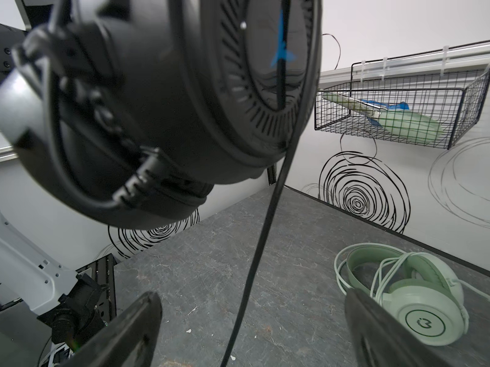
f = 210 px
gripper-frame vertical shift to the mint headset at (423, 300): down: 22.0 cm
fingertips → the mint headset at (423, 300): 38.6 cm
